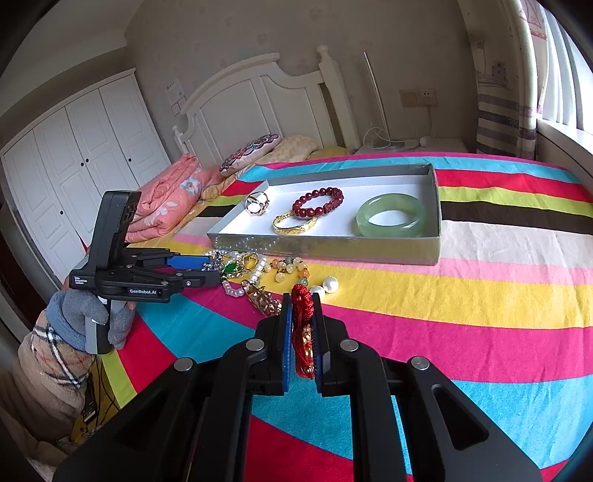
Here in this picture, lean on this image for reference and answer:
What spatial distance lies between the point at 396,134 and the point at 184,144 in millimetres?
1687

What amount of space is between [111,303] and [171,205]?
0.993 metres

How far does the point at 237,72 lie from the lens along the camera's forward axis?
3.390 feet

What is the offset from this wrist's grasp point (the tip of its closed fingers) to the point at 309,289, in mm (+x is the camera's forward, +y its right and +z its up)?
(75, 9, -3)

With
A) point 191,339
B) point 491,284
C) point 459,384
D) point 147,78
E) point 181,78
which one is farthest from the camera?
point 147,78

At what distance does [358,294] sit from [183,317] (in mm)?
189

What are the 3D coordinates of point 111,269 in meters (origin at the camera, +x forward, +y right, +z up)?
(0.166, -0.182, -0.024)

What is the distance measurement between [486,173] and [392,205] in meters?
0.196

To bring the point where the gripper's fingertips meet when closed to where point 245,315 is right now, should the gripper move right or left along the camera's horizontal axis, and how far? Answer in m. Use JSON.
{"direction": "left", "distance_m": 0.050}

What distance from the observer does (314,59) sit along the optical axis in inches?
33.76

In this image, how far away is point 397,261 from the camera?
7.33 inches

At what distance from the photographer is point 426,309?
0.145 meters

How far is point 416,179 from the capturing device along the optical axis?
279 millimetres

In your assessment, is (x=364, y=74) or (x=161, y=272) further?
(x=364, y=74)

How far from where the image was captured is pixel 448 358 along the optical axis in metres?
0.110

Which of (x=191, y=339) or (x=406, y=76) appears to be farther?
(x=406, y=76)

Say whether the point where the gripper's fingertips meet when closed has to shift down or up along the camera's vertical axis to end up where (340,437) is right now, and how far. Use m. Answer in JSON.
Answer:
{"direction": "down", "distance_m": 0.075}

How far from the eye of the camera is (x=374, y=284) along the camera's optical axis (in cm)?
18.4

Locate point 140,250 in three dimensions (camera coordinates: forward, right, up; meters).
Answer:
(0.248, -0.207, -0.006)

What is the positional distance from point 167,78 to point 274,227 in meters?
2.034

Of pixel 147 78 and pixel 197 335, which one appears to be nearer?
pixel 197 335

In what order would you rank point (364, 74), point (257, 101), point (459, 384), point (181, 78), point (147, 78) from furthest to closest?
point (147, 78), point (181, 78), point (257, 101), point (364, 74), point (459, 384)

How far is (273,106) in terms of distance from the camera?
111.0 cm

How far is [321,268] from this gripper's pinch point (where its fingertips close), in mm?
95

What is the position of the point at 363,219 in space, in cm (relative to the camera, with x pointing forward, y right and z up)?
(22.6, 6.7, 2.6)

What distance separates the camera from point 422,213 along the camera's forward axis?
199 mm

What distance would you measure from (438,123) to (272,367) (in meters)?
1.136
